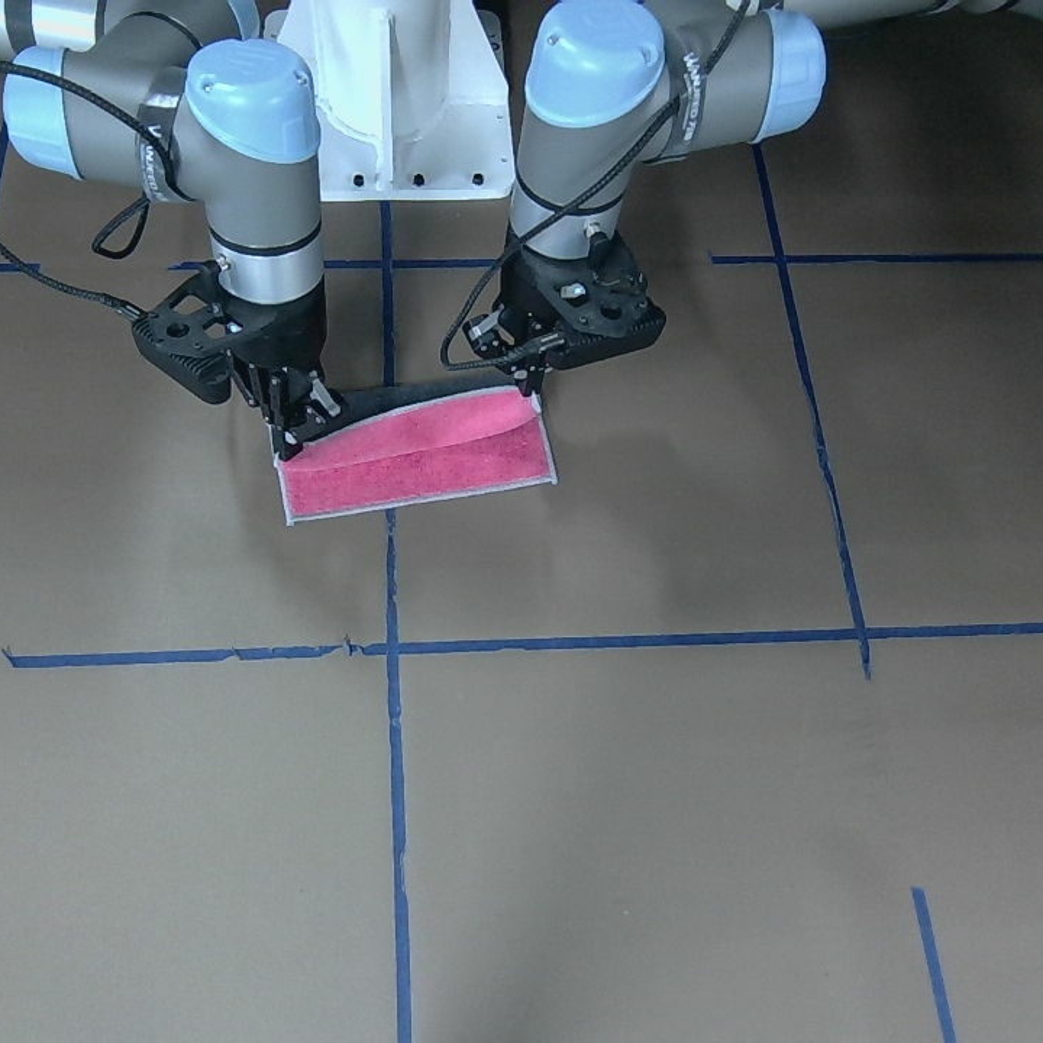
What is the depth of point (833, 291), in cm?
100.8
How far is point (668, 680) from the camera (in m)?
0.834
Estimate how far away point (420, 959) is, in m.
0.735
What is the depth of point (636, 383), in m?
0.955
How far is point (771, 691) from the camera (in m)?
0.831
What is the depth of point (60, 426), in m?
0.904
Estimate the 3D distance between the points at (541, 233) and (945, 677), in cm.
50.9
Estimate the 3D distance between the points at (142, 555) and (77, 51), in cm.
39.8
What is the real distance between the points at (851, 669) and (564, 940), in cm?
32.9
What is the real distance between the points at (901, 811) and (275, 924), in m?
0.495
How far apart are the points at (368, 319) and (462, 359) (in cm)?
10.0
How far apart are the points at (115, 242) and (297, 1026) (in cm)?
72.5
